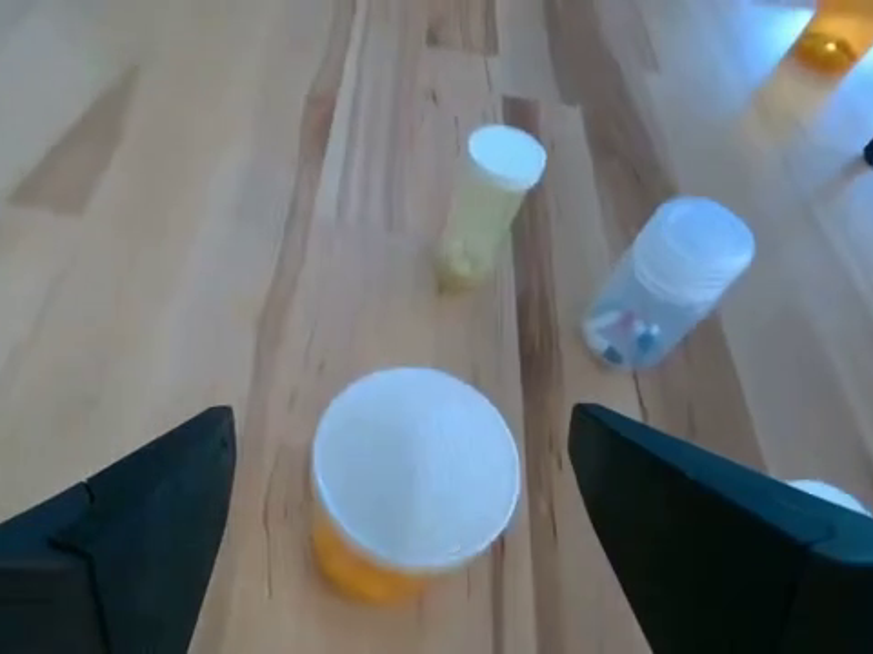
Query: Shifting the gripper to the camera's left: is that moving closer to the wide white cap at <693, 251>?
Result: No
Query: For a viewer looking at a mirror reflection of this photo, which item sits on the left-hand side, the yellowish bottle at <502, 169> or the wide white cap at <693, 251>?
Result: The wide white cap
